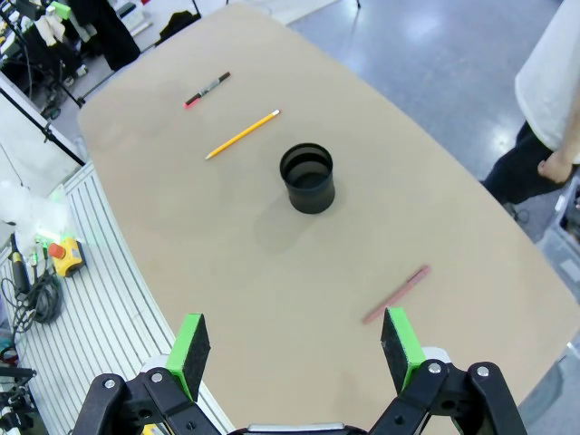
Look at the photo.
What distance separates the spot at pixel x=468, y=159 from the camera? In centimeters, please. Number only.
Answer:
154.6
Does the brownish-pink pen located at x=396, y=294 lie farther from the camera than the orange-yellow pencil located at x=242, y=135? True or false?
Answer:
false
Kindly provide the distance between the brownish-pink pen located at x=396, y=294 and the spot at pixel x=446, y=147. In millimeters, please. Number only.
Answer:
1381
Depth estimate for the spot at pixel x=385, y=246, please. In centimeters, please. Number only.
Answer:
53.0
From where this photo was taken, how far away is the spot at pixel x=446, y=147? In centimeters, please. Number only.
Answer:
158.9
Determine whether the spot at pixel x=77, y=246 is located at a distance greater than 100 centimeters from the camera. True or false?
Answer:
false
